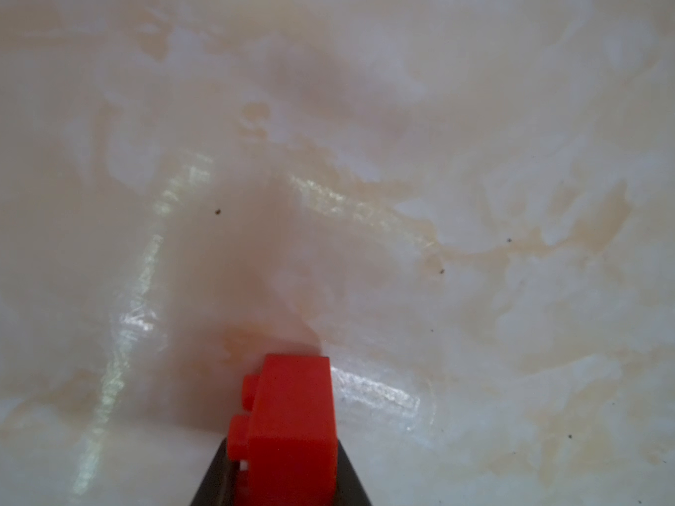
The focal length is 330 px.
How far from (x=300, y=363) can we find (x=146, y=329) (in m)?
0.04

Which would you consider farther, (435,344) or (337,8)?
(435,344)

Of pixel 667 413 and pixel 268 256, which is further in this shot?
pixel 667 413

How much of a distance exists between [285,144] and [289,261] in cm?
2.9

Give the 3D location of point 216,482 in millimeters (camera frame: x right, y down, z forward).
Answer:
(-27, 48, 69)

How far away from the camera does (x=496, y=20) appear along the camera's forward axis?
0.306 feet

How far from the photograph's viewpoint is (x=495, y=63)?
0.10 meters

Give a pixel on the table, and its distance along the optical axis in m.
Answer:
(17, 178), 0.069 m

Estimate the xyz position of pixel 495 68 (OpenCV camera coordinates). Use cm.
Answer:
(4.0, -4.5, 9.6)

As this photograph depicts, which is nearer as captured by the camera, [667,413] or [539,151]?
[539,151]

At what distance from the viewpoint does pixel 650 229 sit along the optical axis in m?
0.12

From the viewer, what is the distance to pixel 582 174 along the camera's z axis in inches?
4.35

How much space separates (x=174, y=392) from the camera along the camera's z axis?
0.09m

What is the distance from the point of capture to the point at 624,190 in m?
0.12

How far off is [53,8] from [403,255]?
4.04 inches

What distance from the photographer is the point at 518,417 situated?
0.13 metres

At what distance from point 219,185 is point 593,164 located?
4.19 inches

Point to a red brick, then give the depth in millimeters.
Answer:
(292,414), 76 millimeters

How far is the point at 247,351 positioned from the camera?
95 mm
